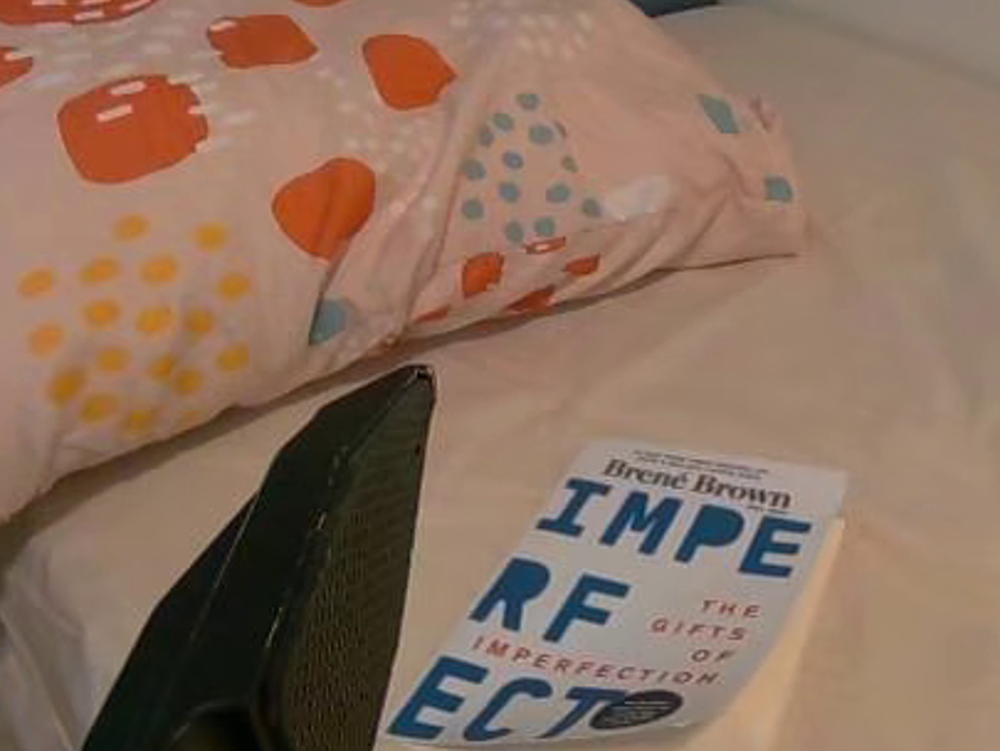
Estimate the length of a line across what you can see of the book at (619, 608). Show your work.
True size ≈ 13.6 cm
Opposite edges: (511, 554), (789, 693)
Size in pixels = √((789 − 511)² + (693 − 554)²) = 311 px
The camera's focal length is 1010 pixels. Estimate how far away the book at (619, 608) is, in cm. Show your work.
Distance from the camera = focal length × true size ÷ size in pixels = 1010 × 13.6 ÷ 311 = 44.2 cm
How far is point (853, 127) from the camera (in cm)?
85.0
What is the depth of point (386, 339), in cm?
53.8
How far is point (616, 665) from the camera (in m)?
0.393
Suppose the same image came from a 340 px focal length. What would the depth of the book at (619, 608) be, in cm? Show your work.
Distance from the camera = focal length × true size ÷ size in pixels = 340 × 13.6 ÷ 311 = 14.9 cm
